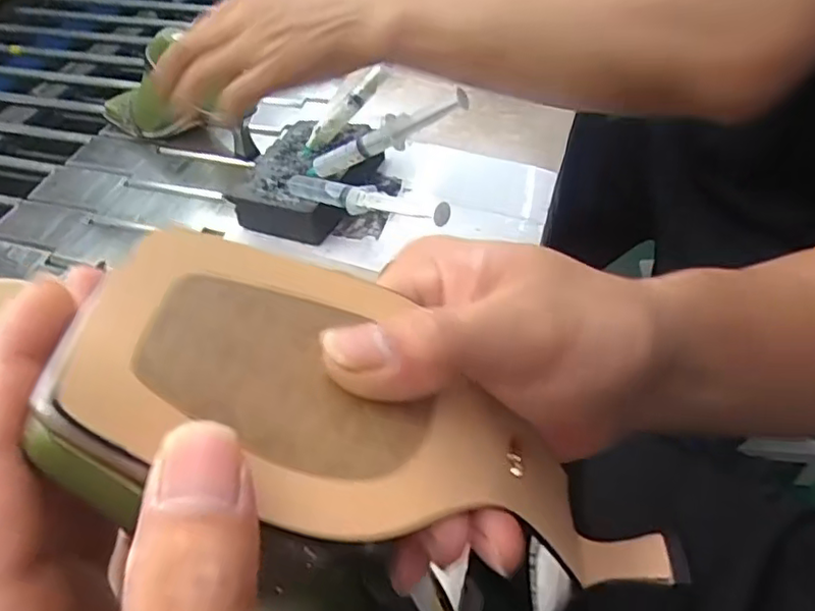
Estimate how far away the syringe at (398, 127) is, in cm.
47.2
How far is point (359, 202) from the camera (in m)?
0.447
